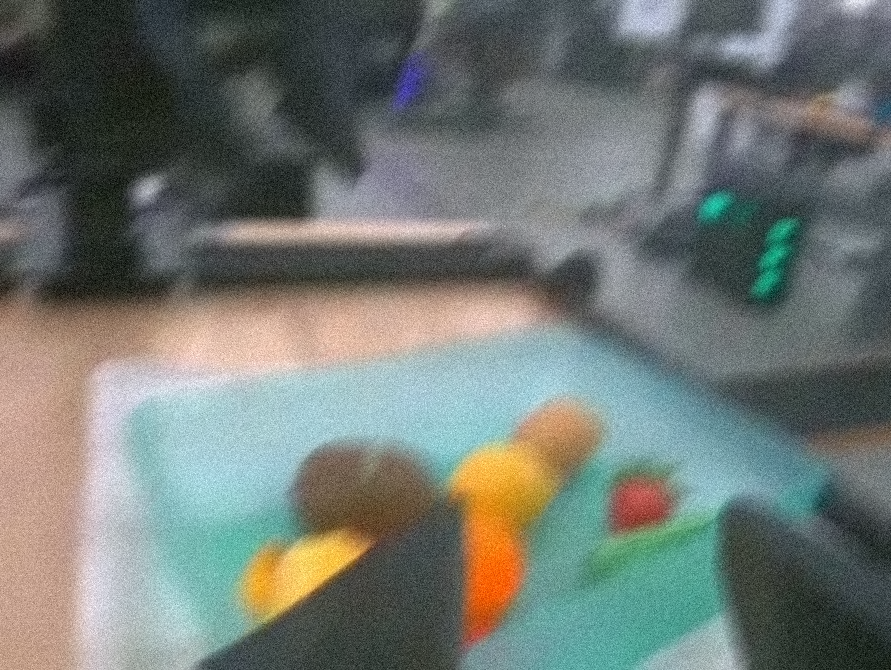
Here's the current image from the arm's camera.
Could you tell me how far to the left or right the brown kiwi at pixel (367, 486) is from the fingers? Left: 7.2 cm
